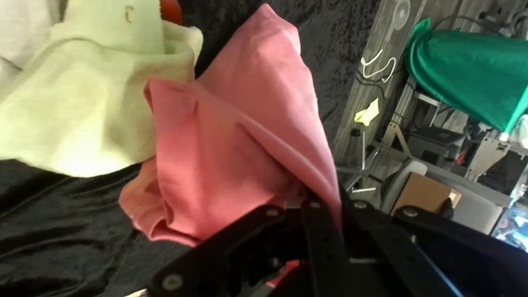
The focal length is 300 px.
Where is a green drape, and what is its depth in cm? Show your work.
Location: (474, 74)
Opposite edges: (460, 110), (477, 33)
Apparent size = √((477 - 460)² + (110 - 33)²) = 79 px
Physical size ≈ 62.6 cm
Depth = focal length × physical size / apparent size = 300 × 62.6 / 79 = 237.7 cm
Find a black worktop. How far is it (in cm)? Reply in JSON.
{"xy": [74, 219], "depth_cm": 37.6}
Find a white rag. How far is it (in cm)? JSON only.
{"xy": [22, 27], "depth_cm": 23.5}
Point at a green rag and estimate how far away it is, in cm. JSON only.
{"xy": [95, 95], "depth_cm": 24.1}
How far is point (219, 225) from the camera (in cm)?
17.1
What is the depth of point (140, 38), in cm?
24.6
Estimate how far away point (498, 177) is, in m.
2.915
